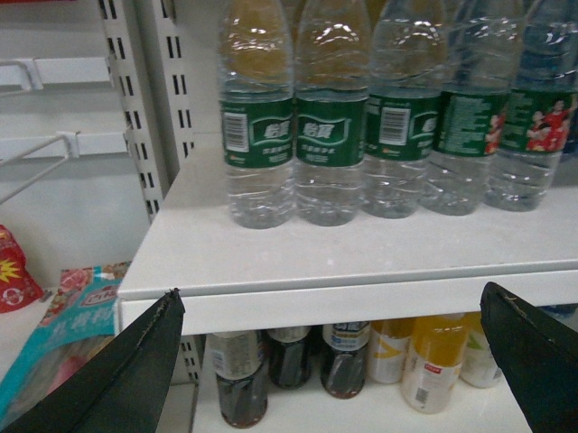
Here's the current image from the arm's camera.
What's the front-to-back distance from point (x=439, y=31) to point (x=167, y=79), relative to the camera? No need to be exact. Looks like 230 mm.
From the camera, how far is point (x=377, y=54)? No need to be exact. Close to 288 mm.
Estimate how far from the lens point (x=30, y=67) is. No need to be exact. Estimated at 450 mm.
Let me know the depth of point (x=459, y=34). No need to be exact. I'd estimate 290 mm.
